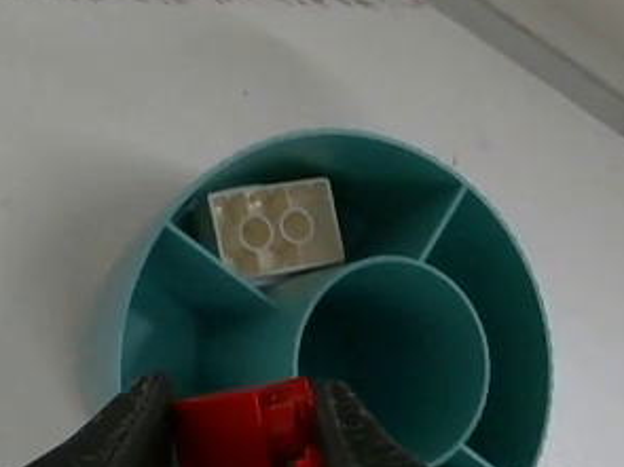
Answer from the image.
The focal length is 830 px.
Between the spot at pixel x=582, y=356 and the spot at pixel x=98, y=461, the lens is nearest to the spot at pixel x=98, y=461.
The scene depth at the spot at pixel x=288, y=159 is 286 millimetres.
In this image, the depth of the spot at pixel x=584, y=442 is roughly 399 millimetres.
Relative to the camera, the spot at pixel x=252, y=121 sits at a depth of 357 millimetres.
The range from the camera to the spot at pixel x=187, y=24 is 353 millimetres.
The distance between the lens and the spot at pixel x=424, y=22 is 400 millimetres.
The actual distance between the spot at pixel x=187, y=24 and the spot at pixel x=424, y=22 is close to 116 millimetres.
